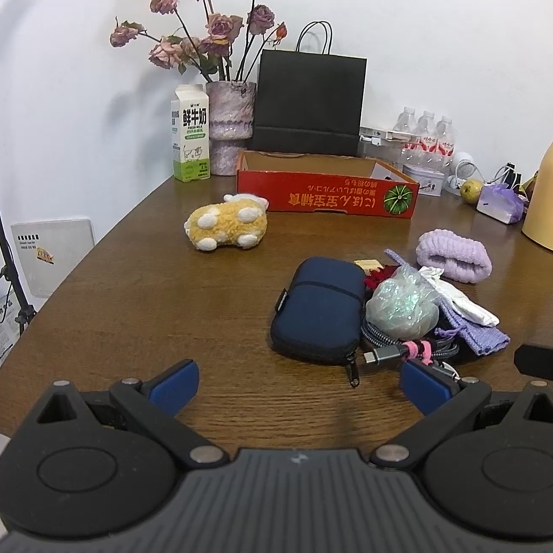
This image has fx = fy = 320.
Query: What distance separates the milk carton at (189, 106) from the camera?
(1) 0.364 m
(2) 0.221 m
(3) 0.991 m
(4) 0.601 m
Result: 4
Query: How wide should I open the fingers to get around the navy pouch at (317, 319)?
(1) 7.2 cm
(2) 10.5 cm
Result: 1
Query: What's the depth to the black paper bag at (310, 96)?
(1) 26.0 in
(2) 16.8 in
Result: 1
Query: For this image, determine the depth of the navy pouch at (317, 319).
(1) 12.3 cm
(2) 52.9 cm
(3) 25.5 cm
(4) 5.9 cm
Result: 3
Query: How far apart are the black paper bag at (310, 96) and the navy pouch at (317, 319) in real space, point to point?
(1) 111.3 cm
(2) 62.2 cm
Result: 2
